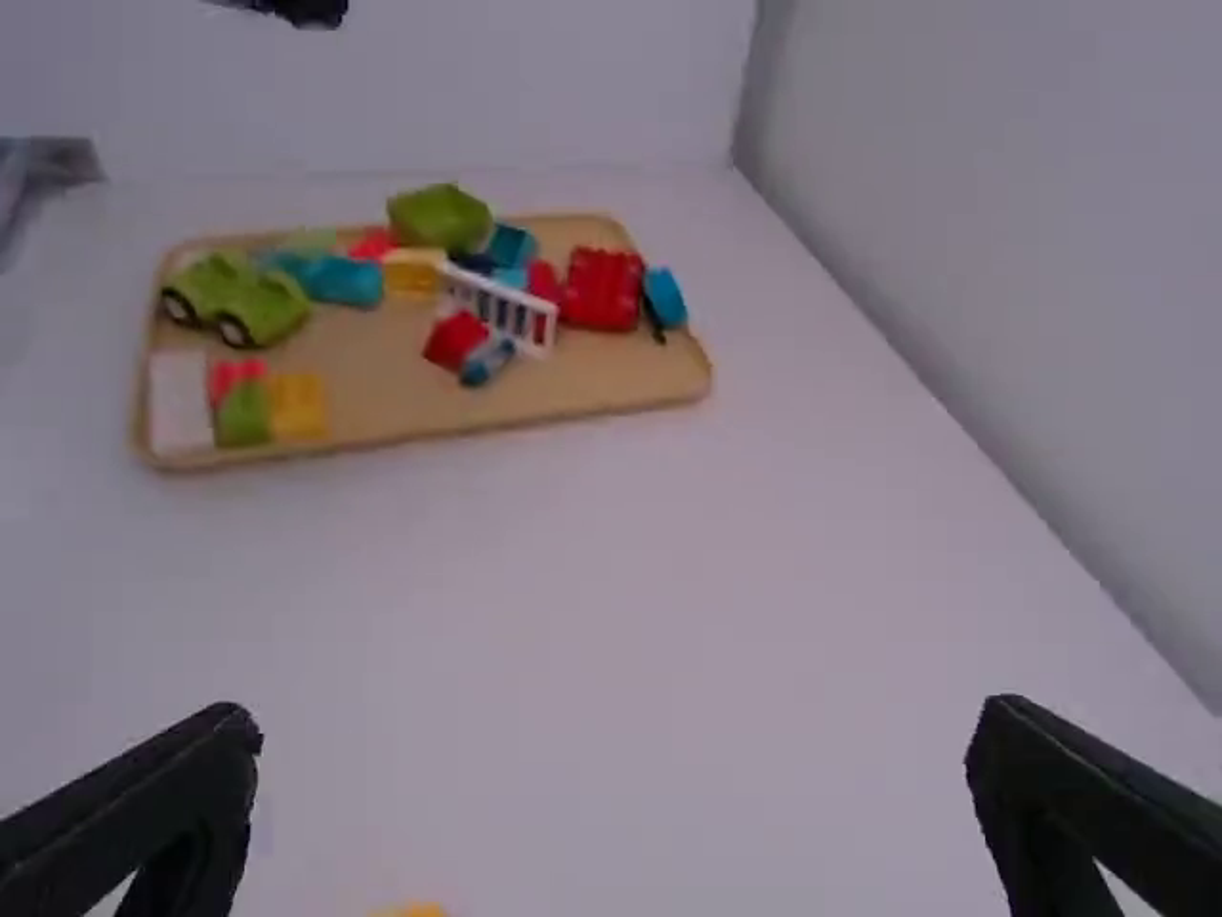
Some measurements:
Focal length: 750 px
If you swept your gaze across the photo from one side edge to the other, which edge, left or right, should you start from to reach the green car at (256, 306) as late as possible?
Right.
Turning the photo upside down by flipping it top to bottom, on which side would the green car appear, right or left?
Left.
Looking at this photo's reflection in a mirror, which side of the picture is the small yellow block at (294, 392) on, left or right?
Right.
